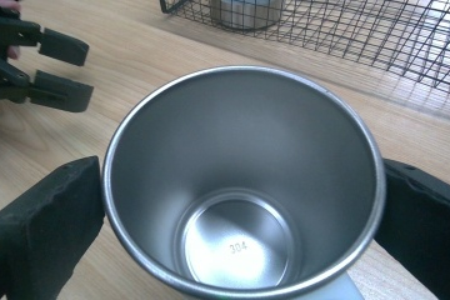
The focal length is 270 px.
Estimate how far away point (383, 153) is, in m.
0.197
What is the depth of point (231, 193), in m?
0.133
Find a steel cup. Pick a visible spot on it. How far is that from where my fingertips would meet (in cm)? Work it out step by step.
Where the fingertips would meet: at (228, 165), depth: about 11.2 cm
Steel cup: at (243, 181), depth: about 13.0 cm
Forward = object depth - fingertip depth = 13.0 - 11.2 = 1.8 cm
Right of the fingertips: about 0.8 cm
Down from the fingertips: about 0.9 cm
Distance = sqrt(forward^2 + right^2 + down^2) = sqrt(1.8^2 + 0.8^2 + 0.9^2) = 2.2 cm
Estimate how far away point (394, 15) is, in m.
0.300
